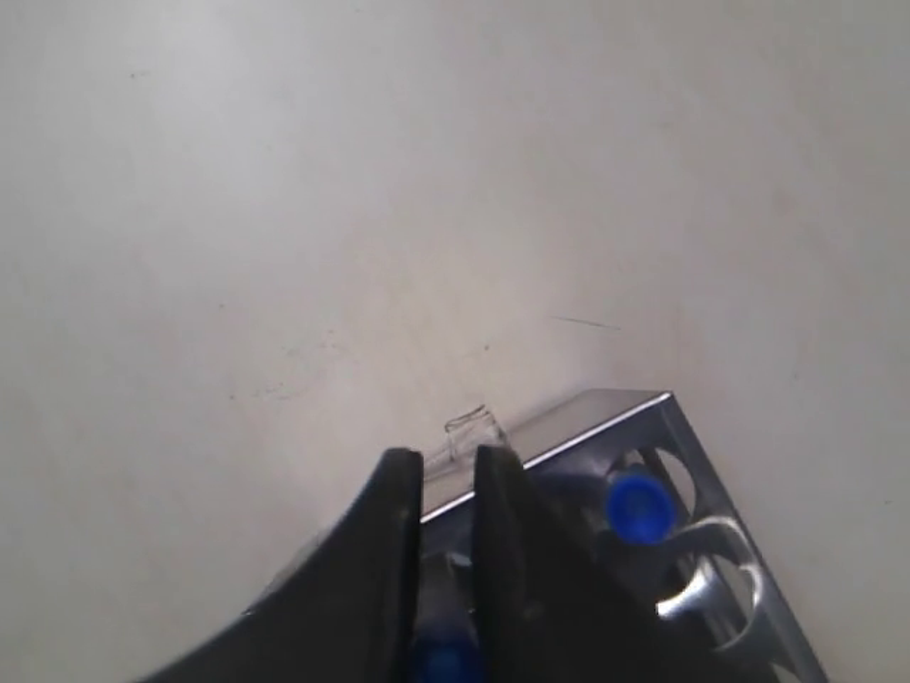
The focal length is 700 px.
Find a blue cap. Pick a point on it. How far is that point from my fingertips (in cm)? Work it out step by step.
Where the fingertips would meet: pixel (450, 499), depth ≈ 12.0 cm
Blue cap: pixel (640, 508), depth ≈ 12.8 cm
Ahead = object depth - fingertip depth = 12.8 - 12.0 = 0.8 cm
Right of the fingertips ≈ 3.5 cm
Down from the fingertips ≈ 0.4 cm
Distance = sqrt(ahead^2 + right^2 + down^2) = sqrt(0.8^2 + 3.5^2 + 0.4^2) = 3.6 cm
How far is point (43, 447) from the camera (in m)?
0.247
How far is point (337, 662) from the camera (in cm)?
6.1
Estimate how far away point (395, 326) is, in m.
0.255
